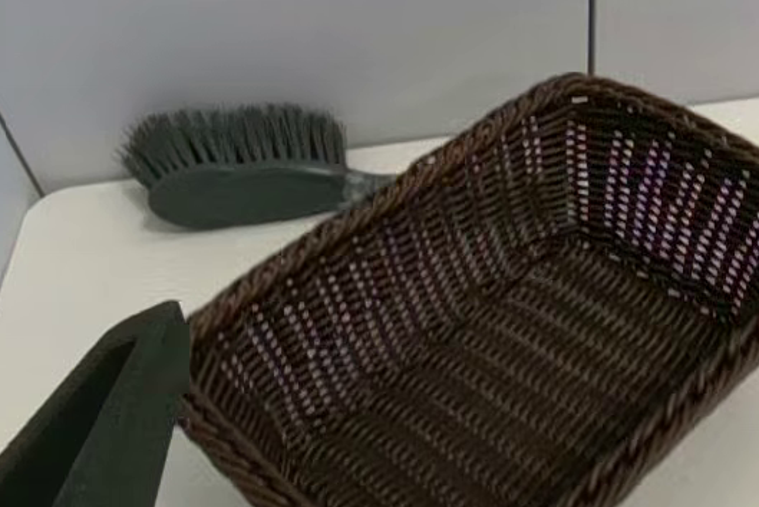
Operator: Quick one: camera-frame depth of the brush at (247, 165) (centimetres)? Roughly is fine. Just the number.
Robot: 59
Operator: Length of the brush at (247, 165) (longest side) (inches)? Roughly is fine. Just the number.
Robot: 6
